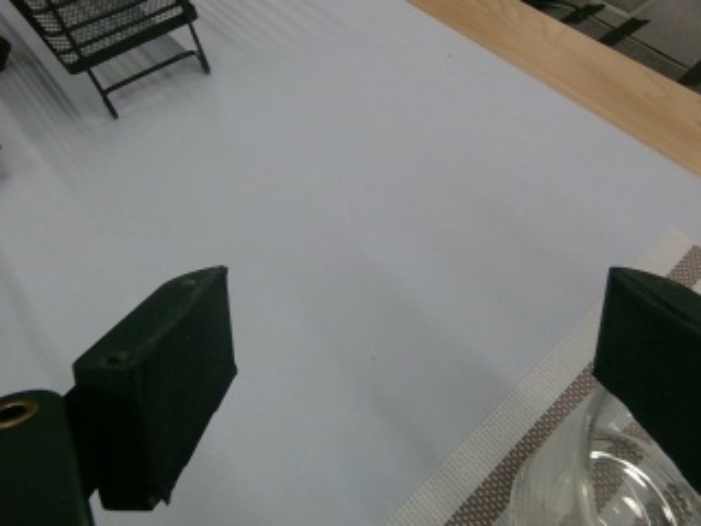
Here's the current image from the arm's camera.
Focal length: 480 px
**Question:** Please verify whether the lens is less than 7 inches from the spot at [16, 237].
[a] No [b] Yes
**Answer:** a

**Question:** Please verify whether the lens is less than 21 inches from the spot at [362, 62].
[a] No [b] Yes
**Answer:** b

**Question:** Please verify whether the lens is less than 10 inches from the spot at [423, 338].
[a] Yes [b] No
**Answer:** a

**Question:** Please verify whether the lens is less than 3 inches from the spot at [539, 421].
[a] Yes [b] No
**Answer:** b

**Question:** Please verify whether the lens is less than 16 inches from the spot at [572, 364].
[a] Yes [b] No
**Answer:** a

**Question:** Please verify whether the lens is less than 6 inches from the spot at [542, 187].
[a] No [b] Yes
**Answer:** a

